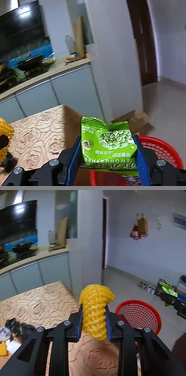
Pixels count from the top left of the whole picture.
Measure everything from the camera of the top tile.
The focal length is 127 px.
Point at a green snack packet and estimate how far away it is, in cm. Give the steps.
Pixel: (109, 143)
Endpoints: (81, 143), (135, 144)
Size in pixels = sqrt((135 - 81)**2 + (144 - 143)**2) = 54 px
Actual size ~ 4.5 cm
Depth = focal length * actual size / size in pixels = 127 * 4.5 / 54 = 10.6 cm
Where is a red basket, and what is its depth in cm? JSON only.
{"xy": [168, 147], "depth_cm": 27.1}
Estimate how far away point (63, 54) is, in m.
1.420
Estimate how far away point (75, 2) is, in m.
0.837
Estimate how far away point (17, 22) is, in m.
0.907
